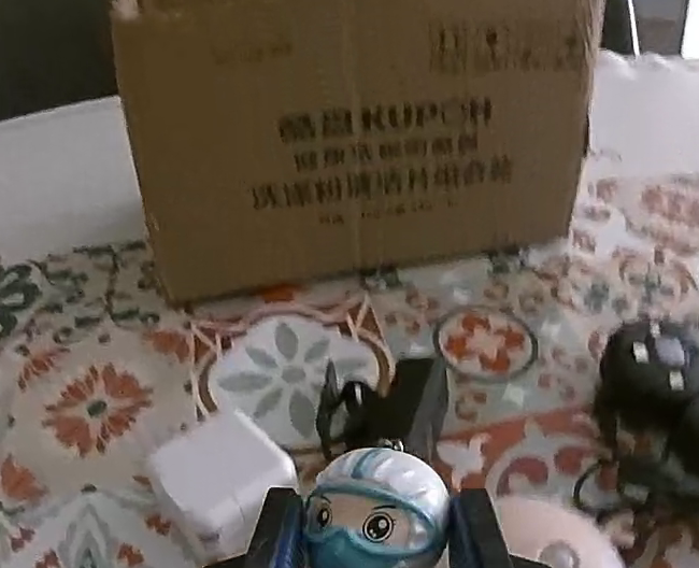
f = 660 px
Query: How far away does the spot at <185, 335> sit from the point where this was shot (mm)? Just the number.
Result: 326
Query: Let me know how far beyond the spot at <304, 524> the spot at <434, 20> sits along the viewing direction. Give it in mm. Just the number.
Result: 173
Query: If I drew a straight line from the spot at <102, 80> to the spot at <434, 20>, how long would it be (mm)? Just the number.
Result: 503
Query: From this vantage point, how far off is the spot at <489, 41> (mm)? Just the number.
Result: 290
